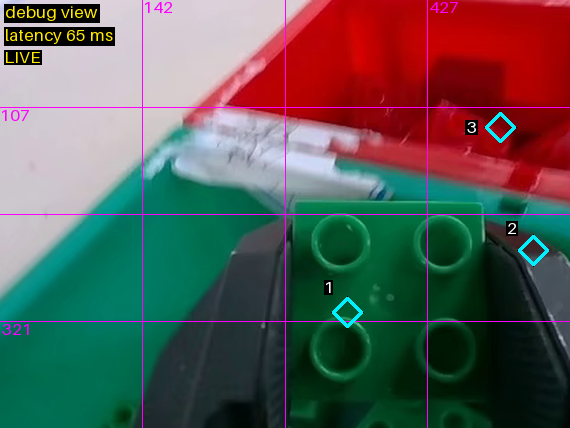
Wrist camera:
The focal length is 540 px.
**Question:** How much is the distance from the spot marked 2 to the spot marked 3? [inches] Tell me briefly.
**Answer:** Around 7.0 inches.

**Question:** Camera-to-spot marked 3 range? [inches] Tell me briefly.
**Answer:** 9.3 inches, roughly.

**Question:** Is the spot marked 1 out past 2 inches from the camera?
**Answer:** yes

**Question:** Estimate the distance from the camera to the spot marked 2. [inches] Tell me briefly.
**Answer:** Somewhere near 3.0 inches.

